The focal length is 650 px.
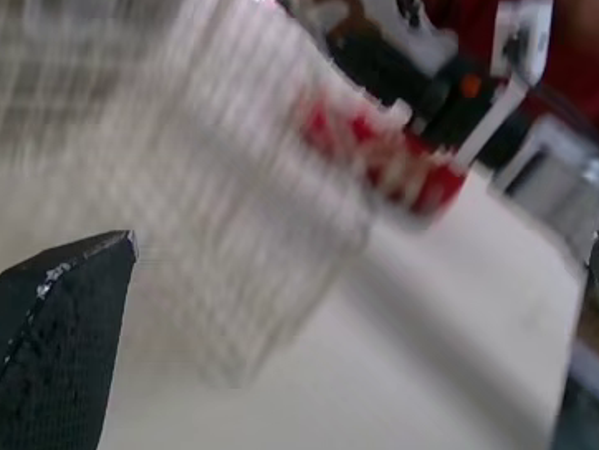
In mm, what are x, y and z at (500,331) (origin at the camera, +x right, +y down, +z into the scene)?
(143, 75, 463)

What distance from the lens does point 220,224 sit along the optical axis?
0.38 metres

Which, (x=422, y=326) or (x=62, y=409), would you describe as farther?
(x=422, y=326)

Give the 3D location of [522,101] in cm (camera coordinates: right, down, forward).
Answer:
(13.3, -7.4, 38.6)

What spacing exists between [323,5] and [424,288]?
0.20m

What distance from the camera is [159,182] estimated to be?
1.227 feet

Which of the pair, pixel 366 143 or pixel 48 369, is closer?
pixel 48 369

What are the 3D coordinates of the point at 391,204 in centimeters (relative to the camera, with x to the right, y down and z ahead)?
(7.3, -1.7, 51.6)

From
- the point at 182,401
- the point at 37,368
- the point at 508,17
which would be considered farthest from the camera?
the point at 508,17

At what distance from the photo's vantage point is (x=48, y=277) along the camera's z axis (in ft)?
0.24

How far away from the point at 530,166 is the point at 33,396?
1.212ft

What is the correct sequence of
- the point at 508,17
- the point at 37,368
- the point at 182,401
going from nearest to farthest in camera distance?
1. the point at 37,368
2. the point at 182,401
3. the point at 508,17

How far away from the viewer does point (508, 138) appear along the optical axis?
38.9 cm

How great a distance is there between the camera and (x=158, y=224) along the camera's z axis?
1.144 ft

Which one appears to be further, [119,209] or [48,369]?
[119,209]

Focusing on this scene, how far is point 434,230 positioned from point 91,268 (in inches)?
18.19

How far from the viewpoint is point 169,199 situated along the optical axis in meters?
0.37

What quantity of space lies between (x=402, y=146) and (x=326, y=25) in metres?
0.13

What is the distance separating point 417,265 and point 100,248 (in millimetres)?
394

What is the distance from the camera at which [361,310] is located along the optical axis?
0.39 meters

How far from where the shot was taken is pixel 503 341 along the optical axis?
0.46 meters

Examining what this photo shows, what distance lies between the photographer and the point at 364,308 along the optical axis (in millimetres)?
394

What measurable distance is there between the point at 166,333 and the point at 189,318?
0.63 inches
